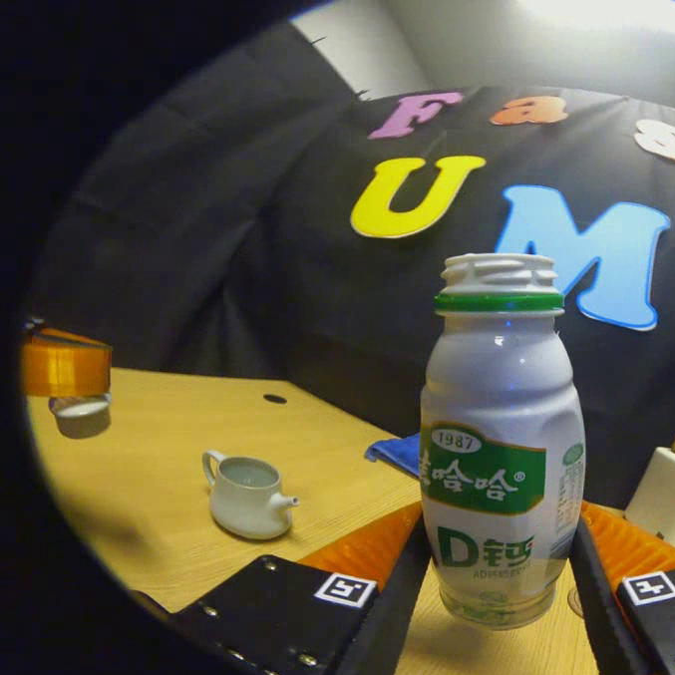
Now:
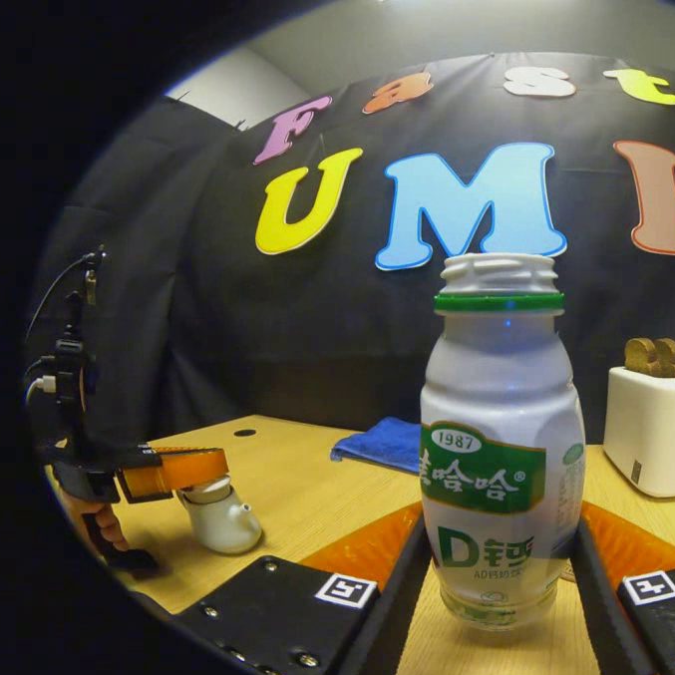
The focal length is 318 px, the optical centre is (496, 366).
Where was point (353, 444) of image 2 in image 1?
[392, 449]
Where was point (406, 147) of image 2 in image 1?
[529, 172]
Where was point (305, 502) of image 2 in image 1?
[334, 498]
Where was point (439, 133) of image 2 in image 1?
[564, 168]
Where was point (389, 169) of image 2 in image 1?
[508, 191]
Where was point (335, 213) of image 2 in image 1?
[442, 217]
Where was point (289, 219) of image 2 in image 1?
[393, 207]
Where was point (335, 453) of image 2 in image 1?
[370, 452]
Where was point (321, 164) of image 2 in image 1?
[439, 161]
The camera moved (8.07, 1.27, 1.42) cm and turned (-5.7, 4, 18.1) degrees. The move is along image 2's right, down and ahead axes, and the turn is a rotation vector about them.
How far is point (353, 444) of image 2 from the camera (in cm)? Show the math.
In image 1: (392, 449)
Lens distortion: too large to triangulate
Estimated depth ≈ 47.3 cm
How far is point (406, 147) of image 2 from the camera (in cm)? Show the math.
In image 1: (529, 172)
Lens distortion: too large to triangulate
Estimated depth ≈ 53.5 cm
